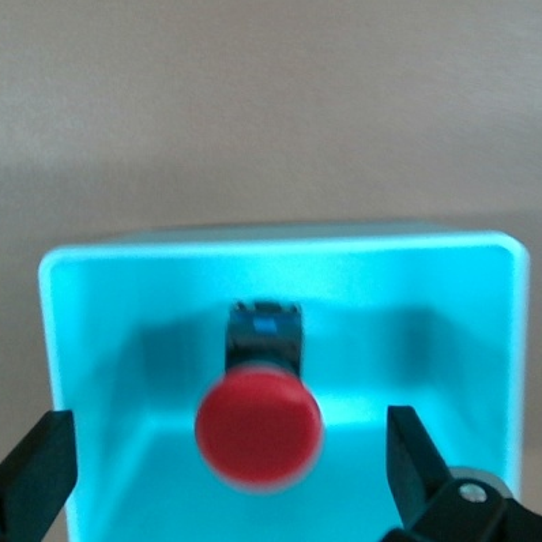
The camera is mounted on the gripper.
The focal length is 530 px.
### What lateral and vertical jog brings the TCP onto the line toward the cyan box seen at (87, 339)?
left by 5.2 cm; up by 2.0 cm

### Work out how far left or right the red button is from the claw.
right by 0.8 cm

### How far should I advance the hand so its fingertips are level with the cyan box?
approximately 1.9 cm

